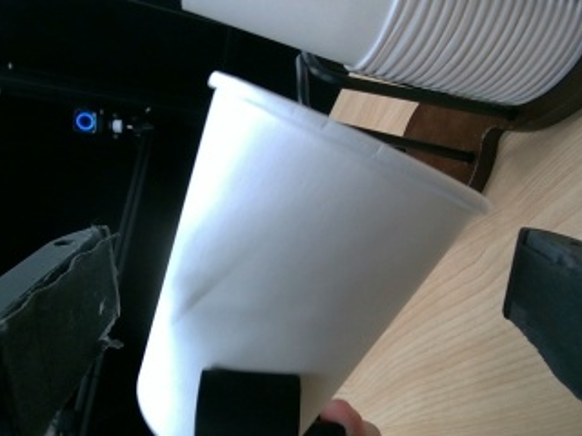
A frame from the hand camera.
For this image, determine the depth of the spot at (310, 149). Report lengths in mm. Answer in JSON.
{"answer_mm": 65}
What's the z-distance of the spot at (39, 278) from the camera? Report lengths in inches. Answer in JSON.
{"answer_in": 2.8}
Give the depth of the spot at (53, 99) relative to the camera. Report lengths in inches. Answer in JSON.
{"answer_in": 50.8}
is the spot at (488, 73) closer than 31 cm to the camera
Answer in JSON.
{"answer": true}
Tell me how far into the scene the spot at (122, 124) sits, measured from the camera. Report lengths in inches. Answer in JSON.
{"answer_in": 51.5}
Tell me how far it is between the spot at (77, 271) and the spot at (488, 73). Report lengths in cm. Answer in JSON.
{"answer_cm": 20.2}
